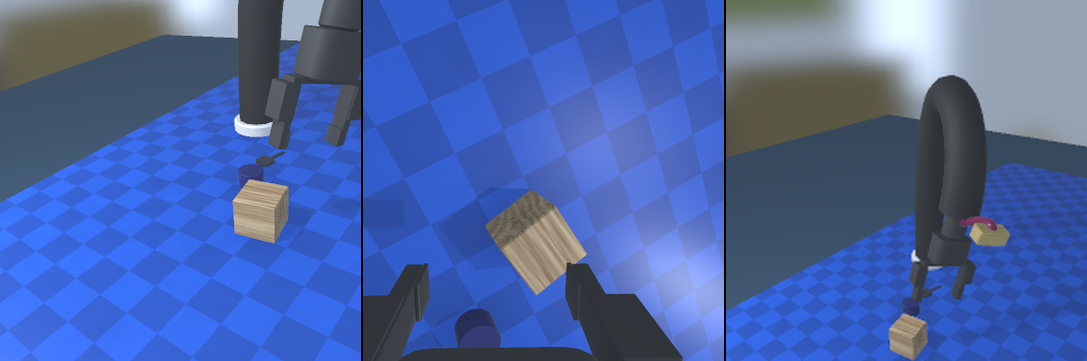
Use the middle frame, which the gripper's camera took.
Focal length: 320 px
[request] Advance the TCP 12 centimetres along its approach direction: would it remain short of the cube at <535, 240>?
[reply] No
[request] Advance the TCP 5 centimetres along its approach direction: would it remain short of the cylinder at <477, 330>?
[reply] Yes
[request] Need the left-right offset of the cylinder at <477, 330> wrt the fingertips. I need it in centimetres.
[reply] Left: 1.8 centimetres
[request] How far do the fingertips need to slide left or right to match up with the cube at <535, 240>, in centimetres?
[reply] Right: 2.8 centimetres
